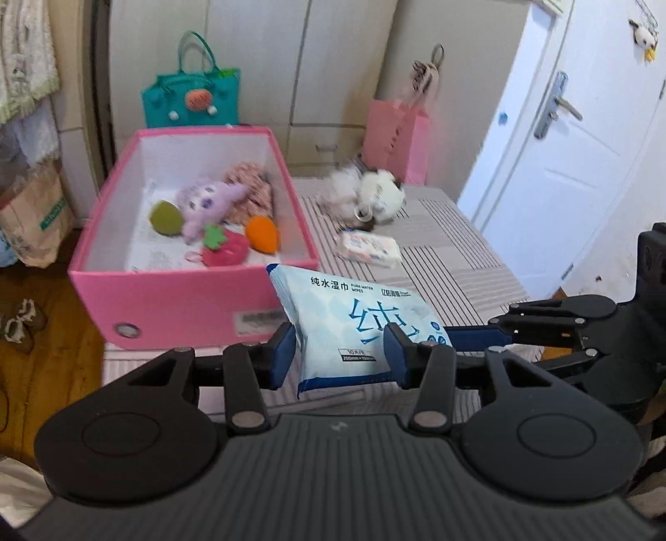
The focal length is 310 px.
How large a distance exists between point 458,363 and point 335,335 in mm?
69

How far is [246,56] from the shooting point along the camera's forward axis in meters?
0.90

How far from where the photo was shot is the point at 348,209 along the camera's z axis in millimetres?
463

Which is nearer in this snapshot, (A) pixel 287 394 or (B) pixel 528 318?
(B) pixel 528 318

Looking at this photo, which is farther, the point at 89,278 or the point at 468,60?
the point at 468,60

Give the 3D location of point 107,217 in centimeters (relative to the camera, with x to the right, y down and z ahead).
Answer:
(-23.5, -4.1, 25.4)

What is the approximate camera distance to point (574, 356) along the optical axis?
0.13m

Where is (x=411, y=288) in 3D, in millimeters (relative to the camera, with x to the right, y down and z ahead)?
(99, 41, 406)

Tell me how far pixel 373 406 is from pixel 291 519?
0.26 metres

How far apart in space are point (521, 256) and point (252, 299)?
1176mm

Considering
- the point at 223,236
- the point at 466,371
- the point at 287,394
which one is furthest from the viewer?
the point at 223,236

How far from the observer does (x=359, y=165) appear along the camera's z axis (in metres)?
1.25

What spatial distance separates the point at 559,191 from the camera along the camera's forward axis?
885mm

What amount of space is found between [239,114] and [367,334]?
1130mm

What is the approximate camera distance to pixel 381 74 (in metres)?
1.15

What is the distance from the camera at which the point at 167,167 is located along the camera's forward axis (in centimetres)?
41.0

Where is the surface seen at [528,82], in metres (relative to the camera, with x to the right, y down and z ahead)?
(0.493, -0.452, 0.595)

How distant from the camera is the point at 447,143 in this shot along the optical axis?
33.27 inches

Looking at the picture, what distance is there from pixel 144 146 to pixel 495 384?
486 millimetres

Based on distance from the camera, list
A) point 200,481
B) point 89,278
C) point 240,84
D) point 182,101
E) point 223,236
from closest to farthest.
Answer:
point 200,481, point 89,278, point 223,236, point 182,101, point 240,84

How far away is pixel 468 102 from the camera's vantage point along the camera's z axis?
2.421 feet

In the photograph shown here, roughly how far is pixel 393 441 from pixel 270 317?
23.1 cm

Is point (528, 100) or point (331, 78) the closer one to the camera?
point (528, 100)
